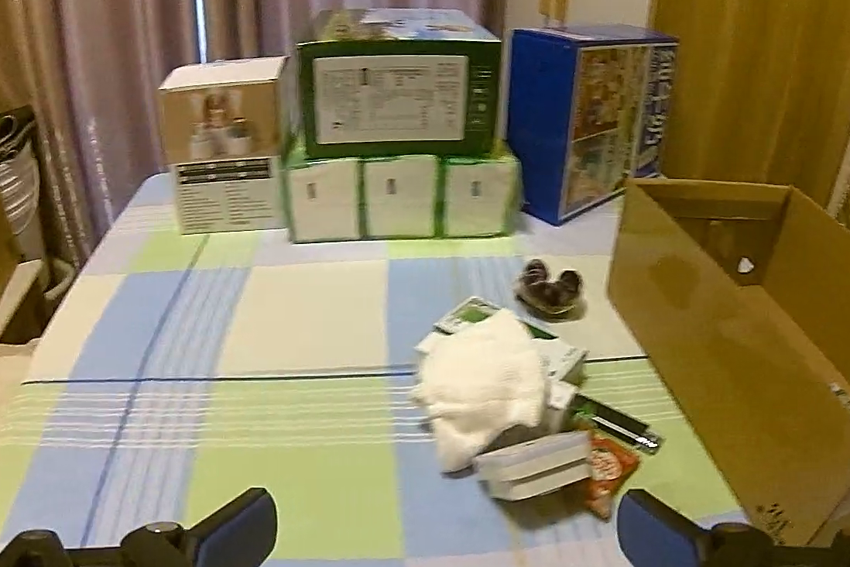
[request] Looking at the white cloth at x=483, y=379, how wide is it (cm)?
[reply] Maybe 8.5 centimetres.
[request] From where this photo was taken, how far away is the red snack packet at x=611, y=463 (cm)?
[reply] Depth: 38.9 centimetres.
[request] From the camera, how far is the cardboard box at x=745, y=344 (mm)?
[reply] Depth: 356 millimetres.
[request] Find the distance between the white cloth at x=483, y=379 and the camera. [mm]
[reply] About 387 millimetres from the camera.
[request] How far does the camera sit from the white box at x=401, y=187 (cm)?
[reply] That's 60.0 centimetres.
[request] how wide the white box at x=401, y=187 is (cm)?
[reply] 7.8 centimetres or so.
